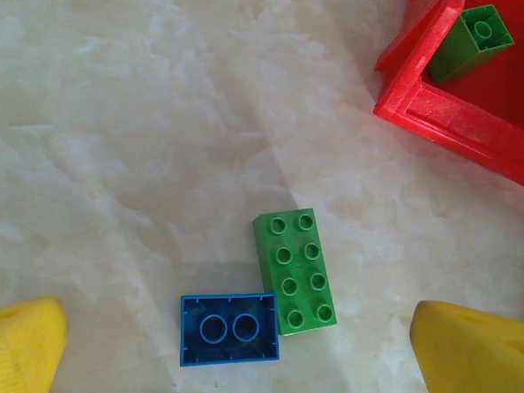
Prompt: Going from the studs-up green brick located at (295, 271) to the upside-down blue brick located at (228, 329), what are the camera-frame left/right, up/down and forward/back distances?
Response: Left 3.5 centimetres, down 2.6 centimetres and back 1.3 centimetres.

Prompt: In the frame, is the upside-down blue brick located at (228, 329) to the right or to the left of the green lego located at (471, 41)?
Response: Left.

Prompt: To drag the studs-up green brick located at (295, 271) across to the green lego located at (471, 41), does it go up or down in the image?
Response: Up.

